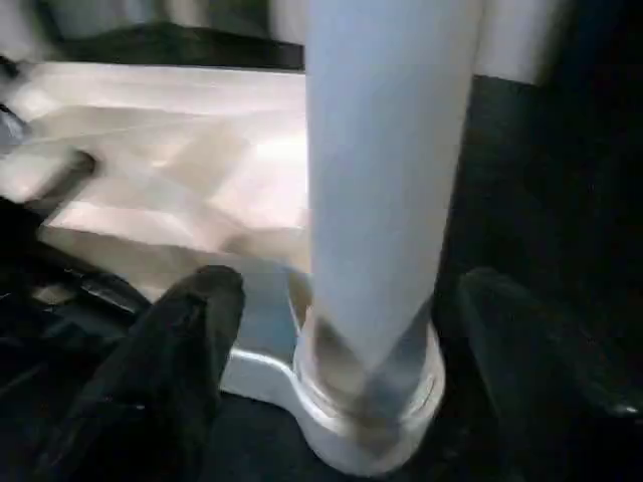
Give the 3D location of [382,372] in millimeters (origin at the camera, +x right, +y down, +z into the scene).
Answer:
(17, 35, 107)

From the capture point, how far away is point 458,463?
0.483 feet

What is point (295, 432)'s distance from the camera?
0.162 m

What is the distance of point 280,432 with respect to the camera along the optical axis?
163 millimetres

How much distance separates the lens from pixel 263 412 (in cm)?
17.0

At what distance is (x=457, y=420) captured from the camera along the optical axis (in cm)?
15.9

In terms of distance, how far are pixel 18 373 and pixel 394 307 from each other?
7.70 inches

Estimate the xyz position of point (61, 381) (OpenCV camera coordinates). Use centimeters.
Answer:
(-12.3, 6.6, 18.7)

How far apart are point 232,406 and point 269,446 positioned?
0.081 feet

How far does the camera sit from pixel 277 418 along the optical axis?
0.551 ft

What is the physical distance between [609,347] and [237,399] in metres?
0.176

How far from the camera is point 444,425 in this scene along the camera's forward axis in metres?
0.158

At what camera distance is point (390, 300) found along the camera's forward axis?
94mm

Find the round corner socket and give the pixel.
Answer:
[366,403]
